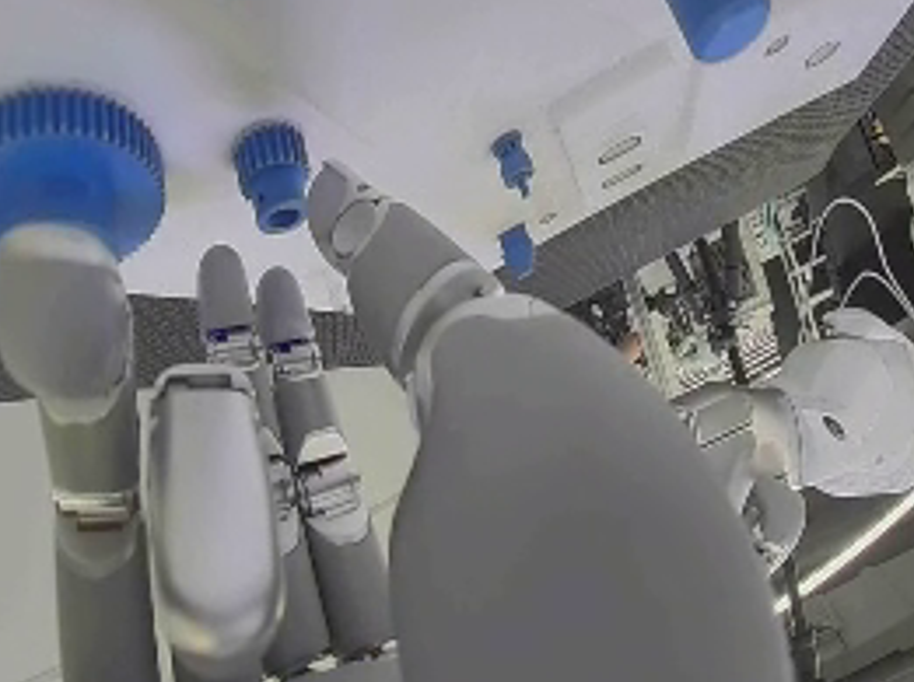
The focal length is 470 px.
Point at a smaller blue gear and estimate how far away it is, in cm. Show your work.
Pixel: (271, 162)
Edges: (239, 187), (307, 168)
Size in the image = √((307 - 239)² + (187 - 168)²) = 71 px
True size ≈ 2.0 cm
Depth = focal length × true size / size in the image = 470 × 2.0 / 71 = 13.2 cm
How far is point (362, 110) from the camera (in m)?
0.132
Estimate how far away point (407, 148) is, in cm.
16.4
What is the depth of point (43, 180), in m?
0.085
